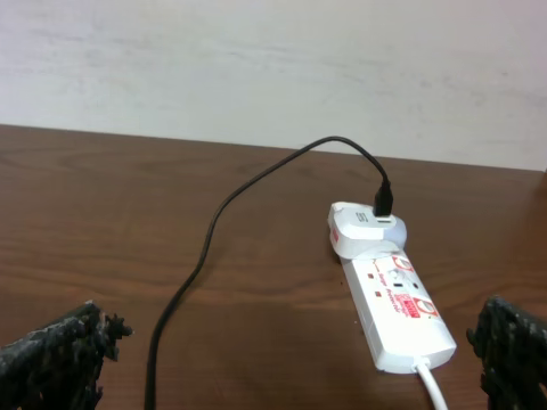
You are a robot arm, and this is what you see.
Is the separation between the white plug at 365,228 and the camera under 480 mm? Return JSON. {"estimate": true}
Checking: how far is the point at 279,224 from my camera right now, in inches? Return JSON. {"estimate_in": 16.9}
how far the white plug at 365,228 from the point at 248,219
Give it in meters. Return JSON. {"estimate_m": 0.145}
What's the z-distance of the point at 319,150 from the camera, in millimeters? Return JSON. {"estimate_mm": 633}
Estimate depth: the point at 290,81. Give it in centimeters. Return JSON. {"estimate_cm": 56.9}
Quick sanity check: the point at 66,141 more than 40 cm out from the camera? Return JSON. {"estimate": true}
